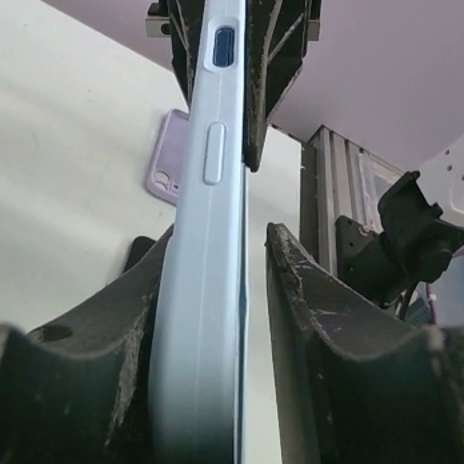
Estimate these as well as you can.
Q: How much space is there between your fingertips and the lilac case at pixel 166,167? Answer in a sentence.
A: The straight-line distance between the gripper tips and the lilac case at pixel 166,167 is 423 mm.
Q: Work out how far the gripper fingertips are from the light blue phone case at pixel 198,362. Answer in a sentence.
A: Distance from the claw tips to the light blue phone case at pixel 198,362 is estimated at 70 mm.
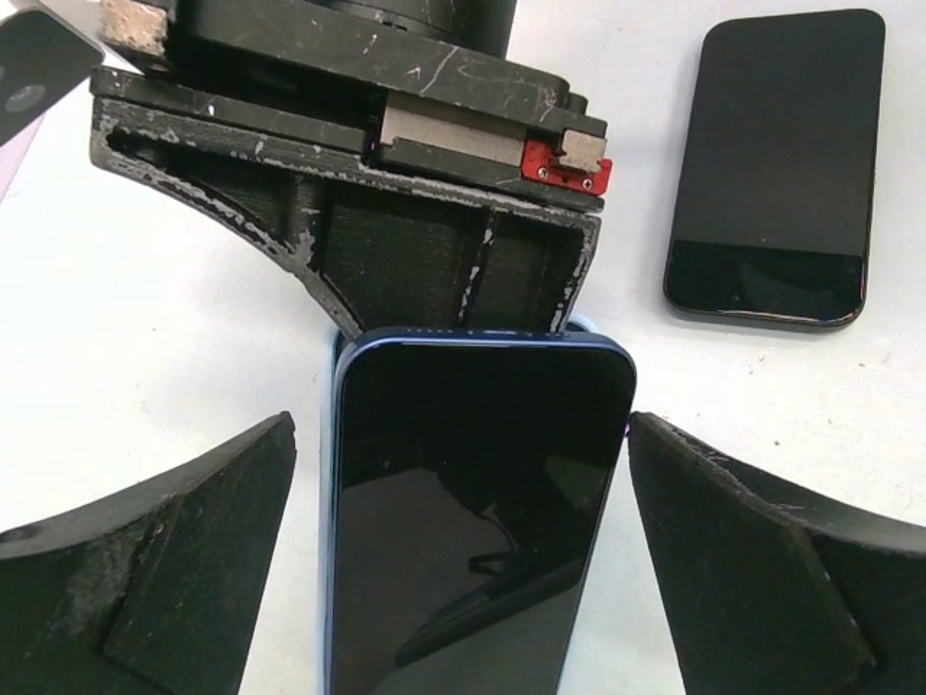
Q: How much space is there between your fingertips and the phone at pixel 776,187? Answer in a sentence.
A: The straight-line distance between the gripper tips and the phone at pixel 776,187 is 174 mm.
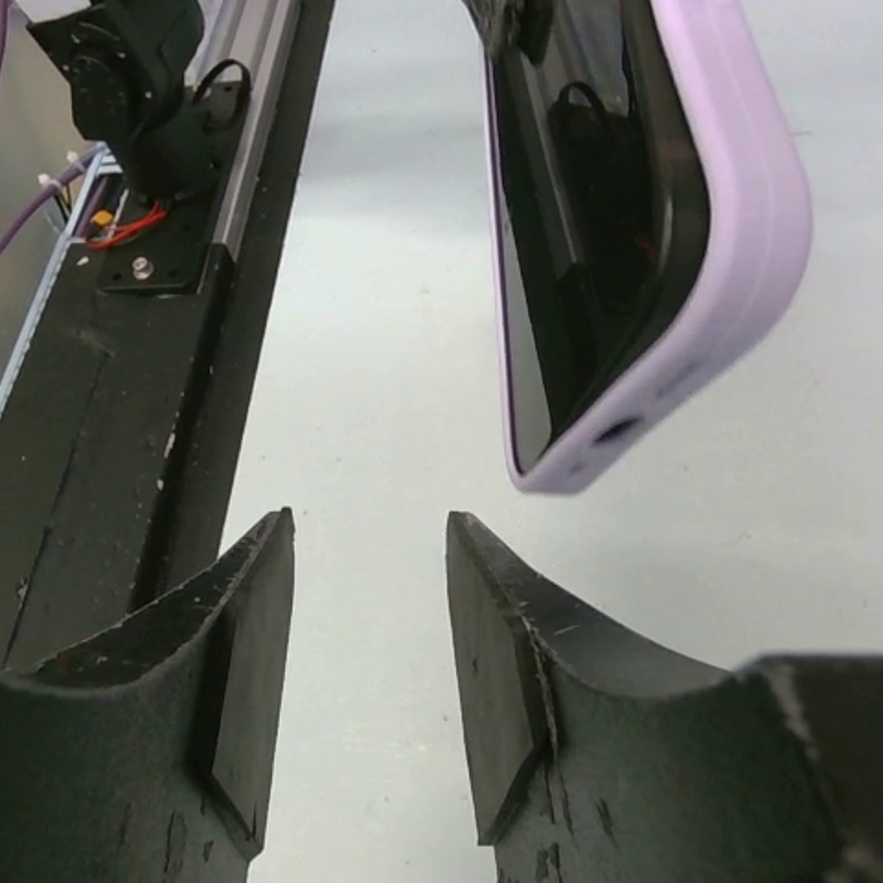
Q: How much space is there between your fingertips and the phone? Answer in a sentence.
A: The straight-line distance between the gripper tips and the phone is 89 mm.
